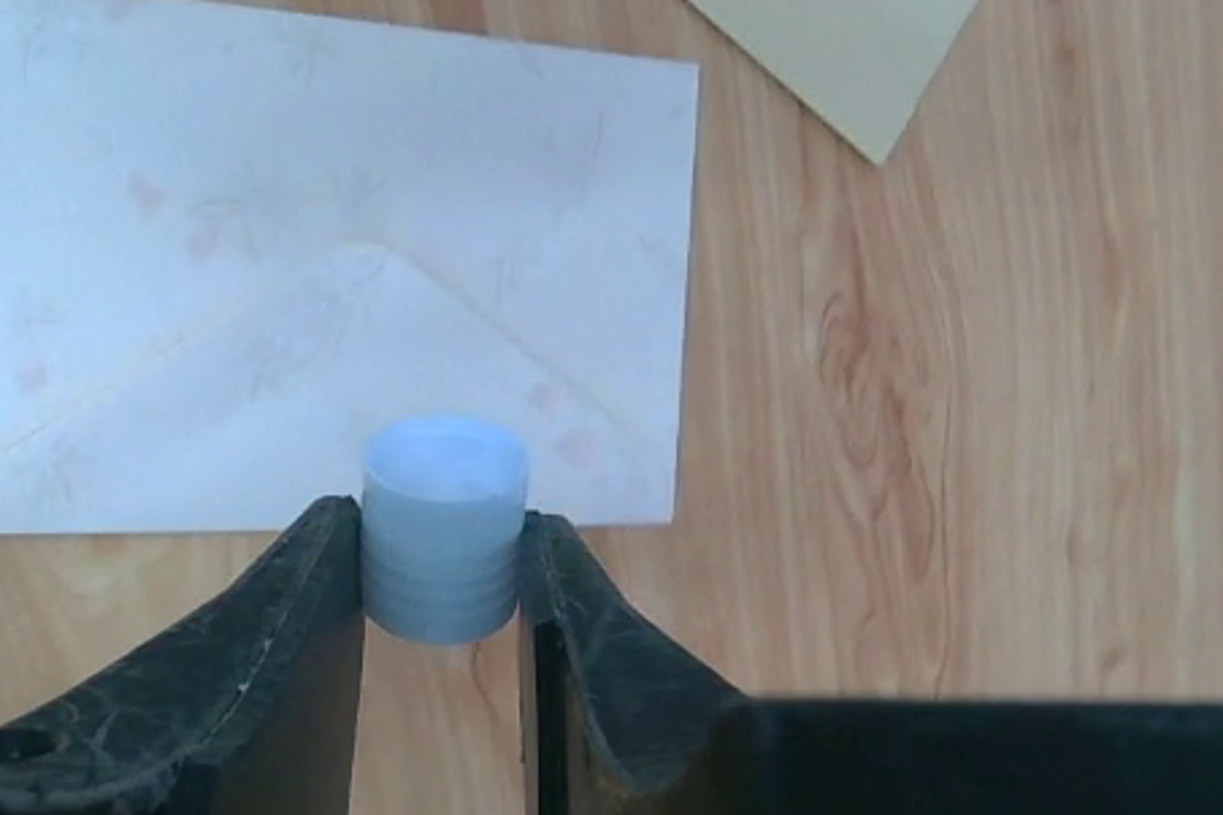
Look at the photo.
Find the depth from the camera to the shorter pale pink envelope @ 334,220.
Approximately 255 millimeters
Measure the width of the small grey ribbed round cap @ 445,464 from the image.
Approximately 18 millimeters
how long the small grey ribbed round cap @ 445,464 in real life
Approximately 26 millimeters
